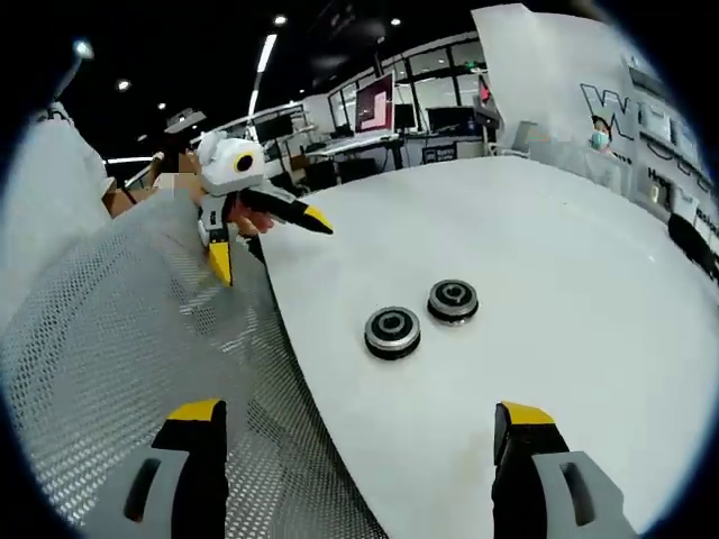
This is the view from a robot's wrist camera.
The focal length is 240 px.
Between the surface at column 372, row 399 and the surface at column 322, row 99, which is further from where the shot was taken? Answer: the surface at column 322, row 99
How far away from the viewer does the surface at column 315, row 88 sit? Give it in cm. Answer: 332.3 centimeters
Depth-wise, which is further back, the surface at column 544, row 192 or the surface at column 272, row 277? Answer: the surface at column 544, row 192
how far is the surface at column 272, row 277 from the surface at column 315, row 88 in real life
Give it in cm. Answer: 494.4 centimeters
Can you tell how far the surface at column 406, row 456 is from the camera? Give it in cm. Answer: 11.7 centimeters
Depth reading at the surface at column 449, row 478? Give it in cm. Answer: 9.8 centimeters
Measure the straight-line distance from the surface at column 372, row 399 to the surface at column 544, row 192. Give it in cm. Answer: 59.5 centimeters
